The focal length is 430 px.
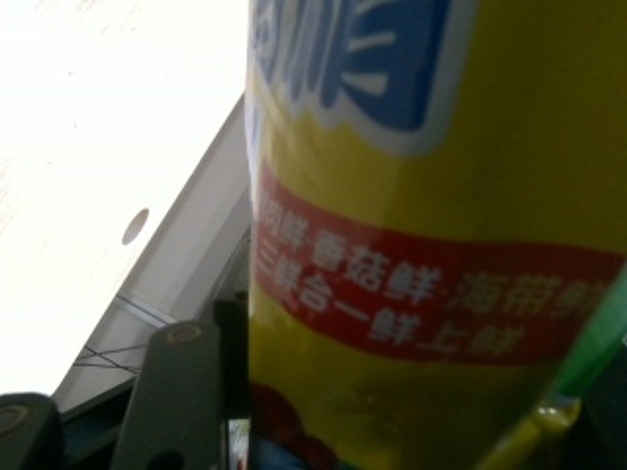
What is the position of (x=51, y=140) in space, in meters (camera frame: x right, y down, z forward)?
(-0.163, -0.059, 0.266)

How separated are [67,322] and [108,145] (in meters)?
0.237

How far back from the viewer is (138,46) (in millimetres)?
295

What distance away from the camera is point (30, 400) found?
0.060 meters

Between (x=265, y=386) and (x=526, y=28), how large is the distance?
0.060 metres

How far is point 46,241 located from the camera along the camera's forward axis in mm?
331

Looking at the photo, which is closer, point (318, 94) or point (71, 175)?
point (318, 94)

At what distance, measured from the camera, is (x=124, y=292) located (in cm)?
156.9

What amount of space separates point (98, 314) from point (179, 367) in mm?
554

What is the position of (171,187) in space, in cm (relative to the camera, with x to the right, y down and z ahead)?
(-17.8, -6.0, 53.5)

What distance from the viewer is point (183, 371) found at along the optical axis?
0.068m

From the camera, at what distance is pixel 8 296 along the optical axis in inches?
12.78

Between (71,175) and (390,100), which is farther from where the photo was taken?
(71,175)

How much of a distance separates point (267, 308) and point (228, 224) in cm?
155.9

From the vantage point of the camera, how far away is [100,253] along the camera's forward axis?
1.460 feet

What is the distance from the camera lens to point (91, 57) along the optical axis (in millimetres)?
256
